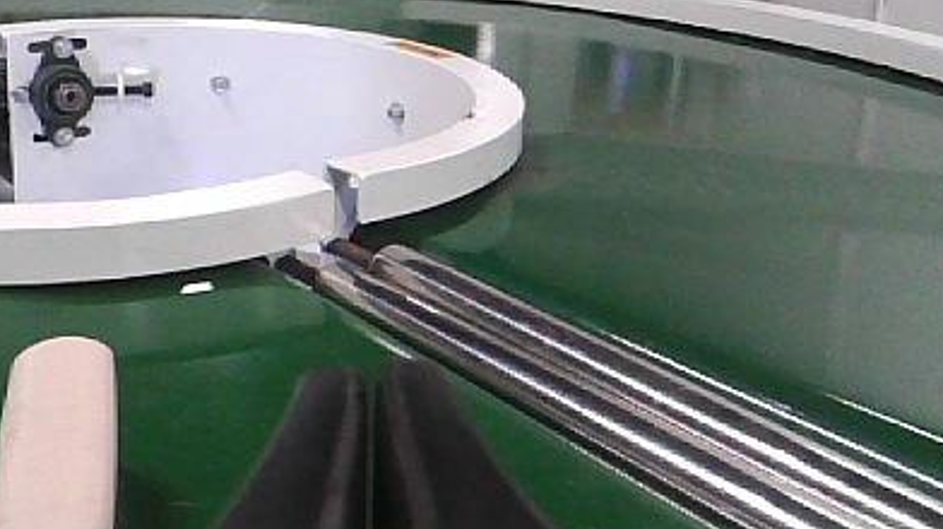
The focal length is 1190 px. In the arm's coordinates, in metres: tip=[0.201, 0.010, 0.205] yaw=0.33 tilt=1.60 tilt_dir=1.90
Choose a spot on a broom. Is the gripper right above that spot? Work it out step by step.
Broom: pixel (44, 508)
Spot straight below the gripper: below the image
Error right in the image ~ -0.084 m
Error up in the image ~ 0.193 m
Image right, in the arm's axes = (cos(yaw), sin(yaw)) = (cos(0.33), sin(0.33)) = (0.946, 0.324)
Image up, in the arm's axes = (-sin(yaw), cos(yaw)) = (-0.324, 0.946)
Move = error right * image right + error up * image up = -0.084 * (0.946, 0.324) + 0.193 * (-0.324, 0.946) = (-0.142, 0.155) m
New position = tip + move = (0.201, 0.010) + (-0.142, 0.155) = (0.059, 0.165) m
Length of the move = sqrt((-0.142)**2 + 0.155**2) = 0.210 m
Lined up (within 0.02 m)? 0.210 >= 0.02, so no
